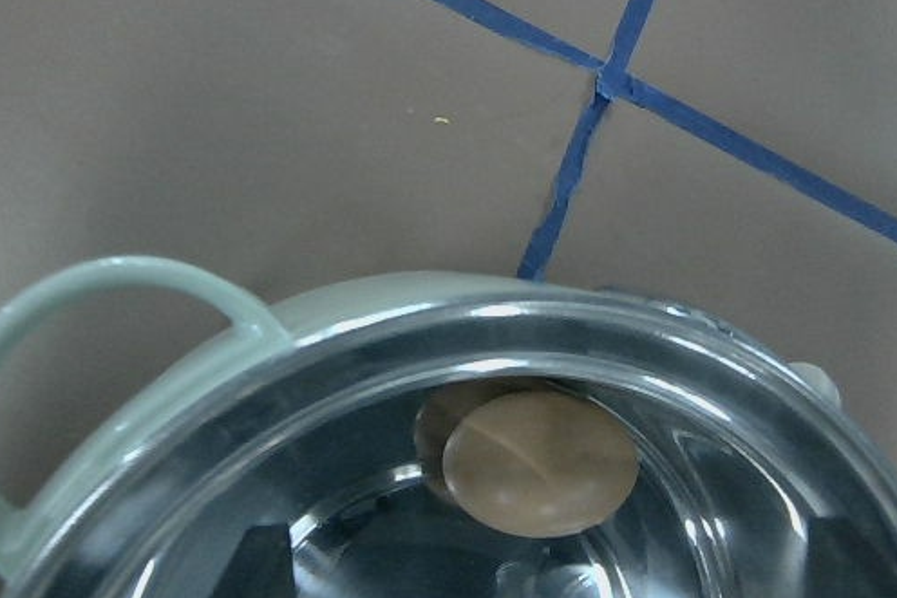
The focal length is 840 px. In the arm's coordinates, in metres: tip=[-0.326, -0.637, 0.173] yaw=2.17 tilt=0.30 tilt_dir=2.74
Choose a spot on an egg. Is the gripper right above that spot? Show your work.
Egg: pixel (539, 465)
Spot straight below the gripper: (439, 450)
Error right in the image ≈ 0.028 m
Error up in the image ≈ -0.005 m
Image right, in the arm's axes = (cos(yaw), sin(yaw)) = (cos(2.17), sin(2.17)) = (-0.564, 0.826)
Image up, in the arm's axes = (-sin(yaw), cos(yaw)) = (-0.826, -0.564)
Move = error right × image right + error up × image up = 0.028 × (-0.564, 0.826) + (-0.005) × (-0.826, -0.564) = (-0.012, 0.026) m
Target = tip + move = (-0.326, -0.637) + (-0.012, 0.026) = (-0.338, -0.611) m
Distance to move = √((-0.012)² + 0.026²) = 0.029 m
Lined up (within 0.02 m)? 0.029 ≥ 0.02, so no
